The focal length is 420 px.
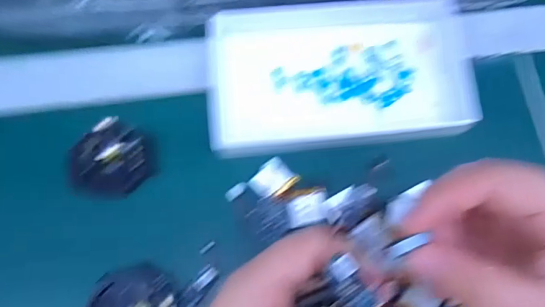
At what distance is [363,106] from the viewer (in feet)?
0.998

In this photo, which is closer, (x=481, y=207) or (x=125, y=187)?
(x=481, y=207)

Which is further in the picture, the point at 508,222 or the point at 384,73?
the point at 384,73

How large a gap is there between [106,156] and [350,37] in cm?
19.4

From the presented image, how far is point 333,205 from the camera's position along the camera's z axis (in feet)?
0.911

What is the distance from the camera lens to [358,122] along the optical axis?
0.988 feet

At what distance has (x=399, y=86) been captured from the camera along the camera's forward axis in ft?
0.997

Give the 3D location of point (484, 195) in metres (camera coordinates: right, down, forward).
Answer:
(0.083, 0.017, 0.155)

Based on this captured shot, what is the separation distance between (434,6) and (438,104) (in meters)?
0.079

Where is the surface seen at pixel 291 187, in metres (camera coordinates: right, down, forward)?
(0.015, 0.023, 0.287)

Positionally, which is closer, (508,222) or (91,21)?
(508,222)

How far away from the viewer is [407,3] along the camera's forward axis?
312mm

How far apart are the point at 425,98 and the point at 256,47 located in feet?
0.428

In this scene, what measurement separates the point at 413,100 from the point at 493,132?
73 mm

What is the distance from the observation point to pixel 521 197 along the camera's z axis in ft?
0.494

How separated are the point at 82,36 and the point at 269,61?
0.493 feet

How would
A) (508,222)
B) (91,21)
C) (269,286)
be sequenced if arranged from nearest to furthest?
(508,222) → (269,286) → (91,21)

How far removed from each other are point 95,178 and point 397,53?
0.761 feet

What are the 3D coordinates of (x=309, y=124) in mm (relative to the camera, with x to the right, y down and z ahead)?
(28, -21, 303)

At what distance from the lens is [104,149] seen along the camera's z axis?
0.305m

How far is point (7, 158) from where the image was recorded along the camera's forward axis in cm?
60.6

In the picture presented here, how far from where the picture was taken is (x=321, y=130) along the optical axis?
0.990 ft

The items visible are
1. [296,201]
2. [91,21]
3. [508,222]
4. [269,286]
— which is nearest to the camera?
[508,222]
